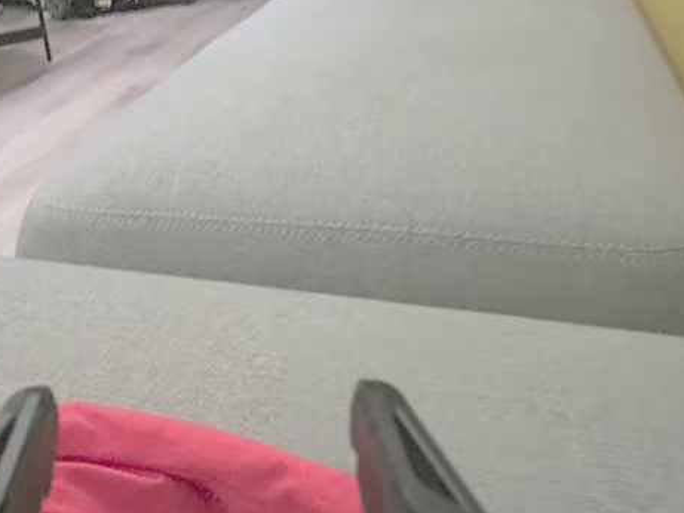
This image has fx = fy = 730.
Between the surface at 508,273 and the surface at 201,504, the more distant from the lens is the surface at 508,273.
Between the surface at 435,248 and the surface at 91,384, the more distant from the lens is the surface at 435,248.
Between the surface at 604,372 and the surface at 27,74, the more distant from the lens is the surface at 27,74.
Seen from the camera, the surface at 485,292 lies at a depth of 513 mm.
As the crow flies, the surface at 201,504 to the surface at 508,273 is 380 mm.
